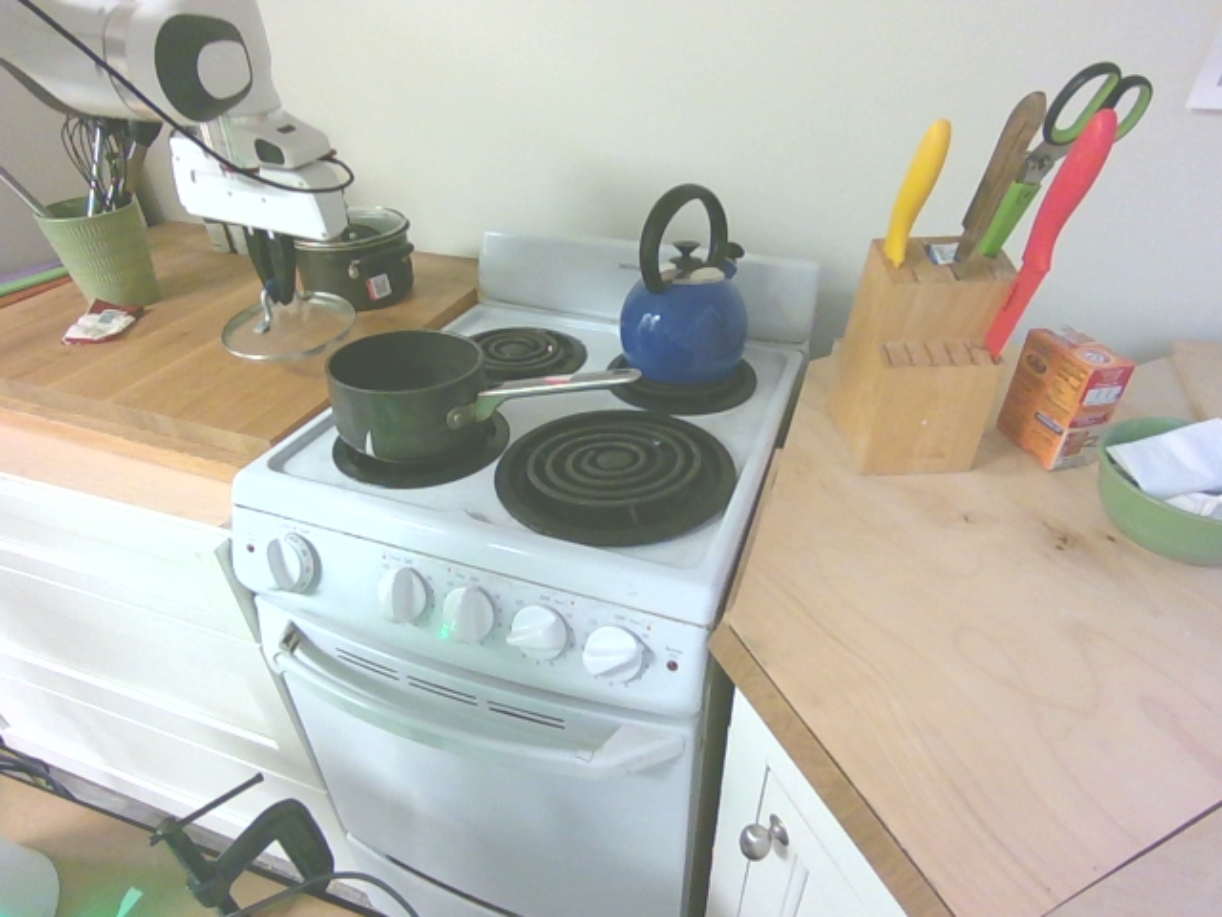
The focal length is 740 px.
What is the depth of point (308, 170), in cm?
76.3
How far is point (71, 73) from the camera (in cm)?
63.2
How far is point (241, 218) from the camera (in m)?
0.820
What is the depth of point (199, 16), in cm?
63.8
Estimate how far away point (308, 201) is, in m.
0.771
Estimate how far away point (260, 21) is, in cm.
71.5
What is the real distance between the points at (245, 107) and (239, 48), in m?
0.067
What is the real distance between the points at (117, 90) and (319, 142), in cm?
18.0
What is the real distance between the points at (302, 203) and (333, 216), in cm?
3.2
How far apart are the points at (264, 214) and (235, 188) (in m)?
0.041
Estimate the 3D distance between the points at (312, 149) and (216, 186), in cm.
13.5
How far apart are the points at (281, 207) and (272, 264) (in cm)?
8.4
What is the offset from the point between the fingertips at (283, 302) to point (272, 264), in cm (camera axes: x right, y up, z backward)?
0.5, 3.5, 4.2
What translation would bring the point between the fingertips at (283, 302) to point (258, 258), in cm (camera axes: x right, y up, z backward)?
-1.1, 4.2, 4.0
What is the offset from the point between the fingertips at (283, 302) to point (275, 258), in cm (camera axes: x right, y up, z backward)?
1.3, 4.0, 4.9
